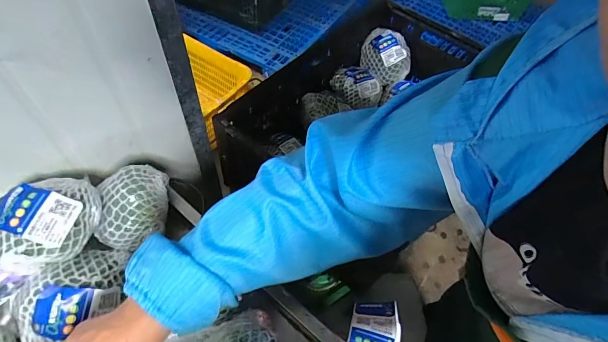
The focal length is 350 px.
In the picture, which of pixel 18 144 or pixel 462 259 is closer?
pixel 18 144

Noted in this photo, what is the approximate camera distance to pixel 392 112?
314 mm

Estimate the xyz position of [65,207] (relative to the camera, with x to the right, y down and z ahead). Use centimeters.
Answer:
(-29.7, 4.6, 43.6)

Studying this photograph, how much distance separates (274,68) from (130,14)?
1880 mm

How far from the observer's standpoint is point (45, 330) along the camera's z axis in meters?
0.407

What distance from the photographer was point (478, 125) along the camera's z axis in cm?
23.5

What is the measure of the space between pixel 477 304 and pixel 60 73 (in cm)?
54.6

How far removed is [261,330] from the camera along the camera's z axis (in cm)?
41.5

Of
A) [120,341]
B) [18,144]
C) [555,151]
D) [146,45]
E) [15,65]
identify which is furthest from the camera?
[146,45]

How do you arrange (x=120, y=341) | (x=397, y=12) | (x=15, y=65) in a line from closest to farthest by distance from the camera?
(x=120, y=341) → (x=15, y=65) → (x=397, y=12)

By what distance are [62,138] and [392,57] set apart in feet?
2.559

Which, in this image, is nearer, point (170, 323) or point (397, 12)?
point (170, 323)

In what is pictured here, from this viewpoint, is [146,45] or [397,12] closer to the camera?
[146,45]

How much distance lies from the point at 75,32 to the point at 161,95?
0.181 metres

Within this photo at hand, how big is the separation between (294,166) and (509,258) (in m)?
0.201

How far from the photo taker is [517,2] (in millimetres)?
2292

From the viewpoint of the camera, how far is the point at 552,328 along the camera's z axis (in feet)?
0.745

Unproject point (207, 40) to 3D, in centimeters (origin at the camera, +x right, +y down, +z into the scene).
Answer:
(-72.2, -98.4, 262.5)

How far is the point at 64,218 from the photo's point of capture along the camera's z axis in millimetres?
431

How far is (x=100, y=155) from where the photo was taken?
569mm

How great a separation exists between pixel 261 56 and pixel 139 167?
1987mm

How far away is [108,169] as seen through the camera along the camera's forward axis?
1.937 ft

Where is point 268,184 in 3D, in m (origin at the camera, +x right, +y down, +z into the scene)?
(-0.036, 0.014, 0.353)
